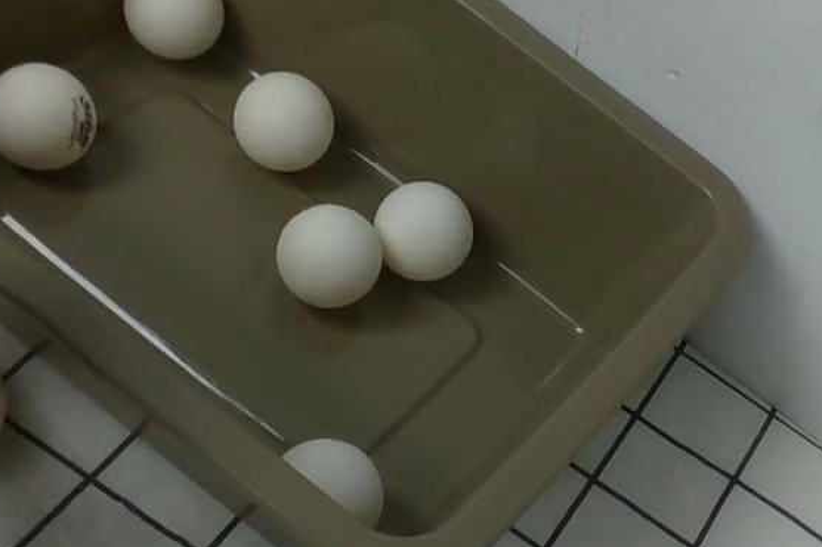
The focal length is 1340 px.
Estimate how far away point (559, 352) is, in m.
0.556
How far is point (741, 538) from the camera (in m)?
0.533
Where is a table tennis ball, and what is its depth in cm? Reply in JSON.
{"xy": [37, 105], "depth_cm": 50.5}
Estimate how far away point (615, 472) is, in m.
0.532
